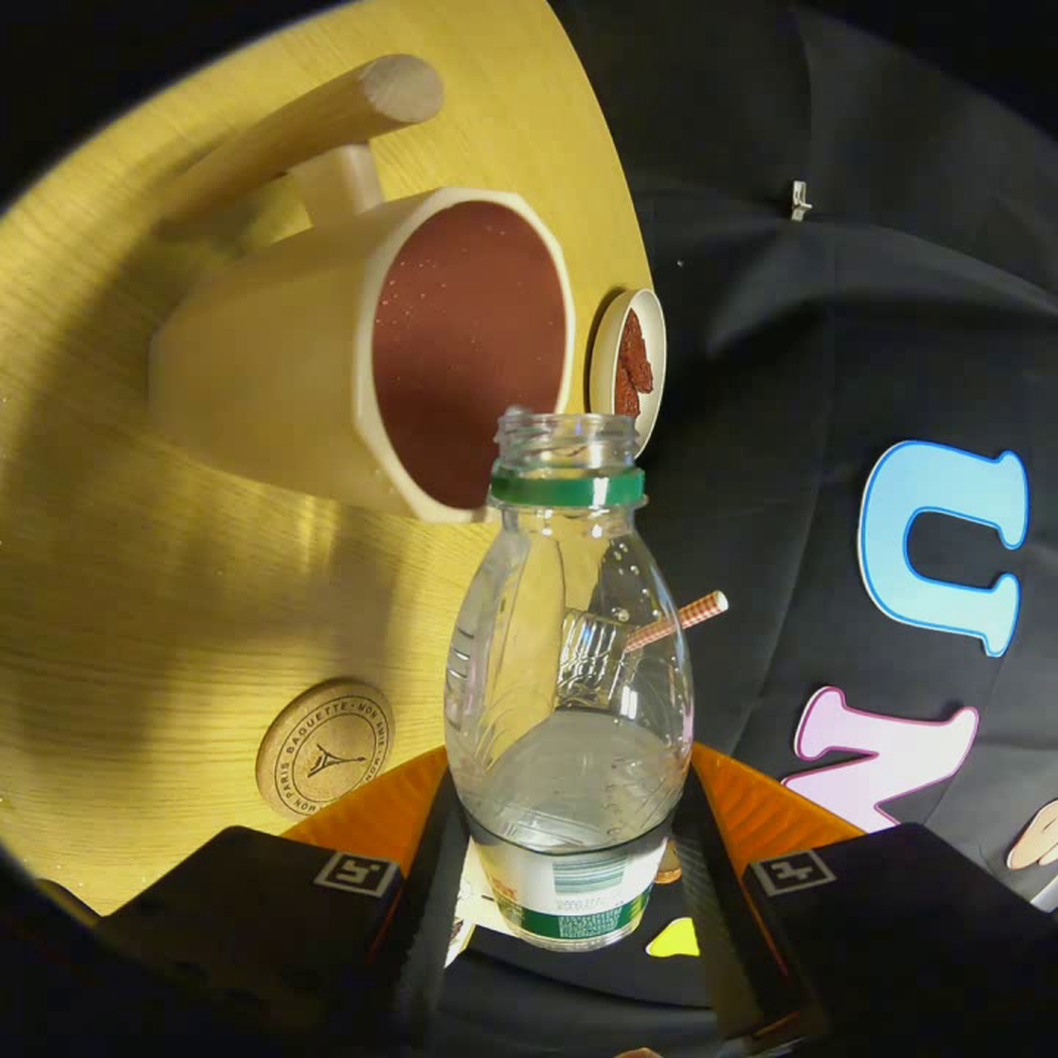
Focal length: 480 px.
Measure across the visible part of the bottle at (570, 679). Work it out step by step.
True size ≈ 5.3 cm
Edges: (445, 679), (688, 679)
Size in the image = 688 − 445 = 243 px
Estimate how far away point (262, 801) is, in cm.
18.8
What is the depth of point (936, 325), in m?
0.612
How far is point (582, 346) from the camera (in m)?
0.443
